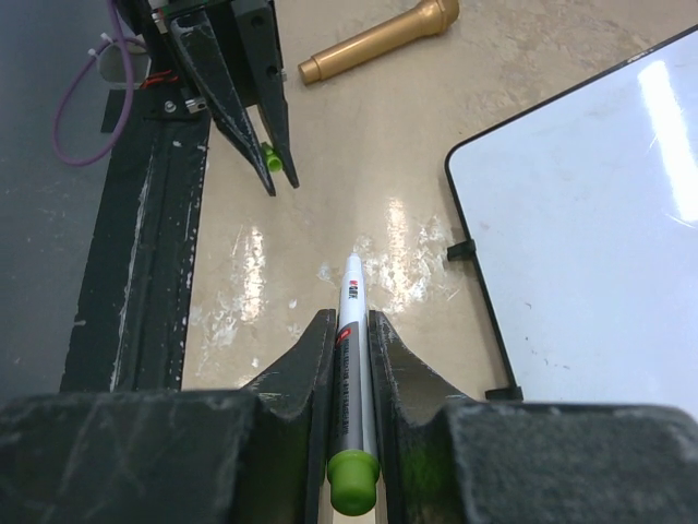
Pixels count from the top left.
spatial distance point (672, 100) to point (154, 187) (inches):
20.8
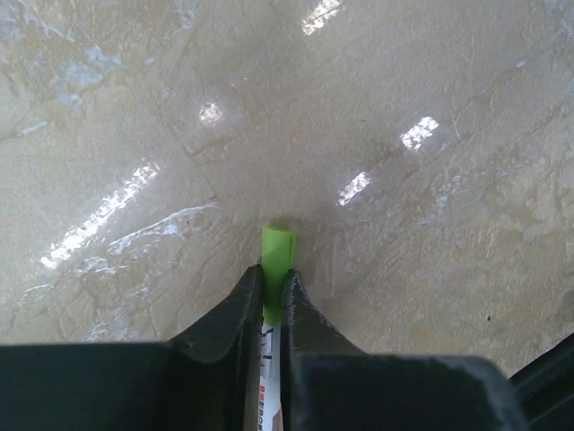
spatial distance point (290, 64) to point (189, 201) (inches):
2.7
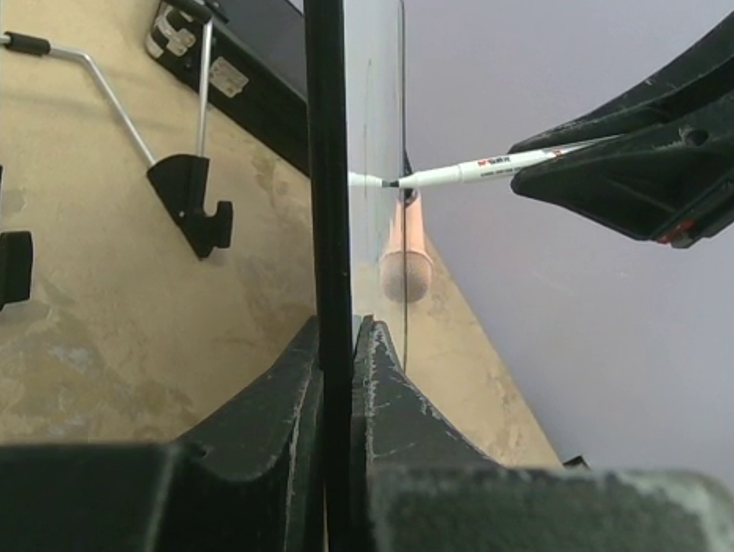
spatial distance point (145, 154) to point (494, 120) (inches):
18.8
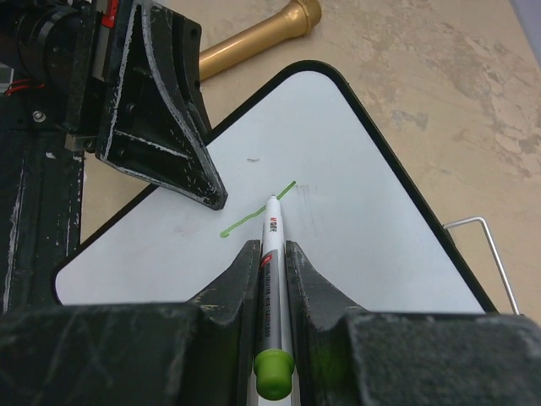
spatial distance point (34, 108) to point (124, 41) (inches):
11.9
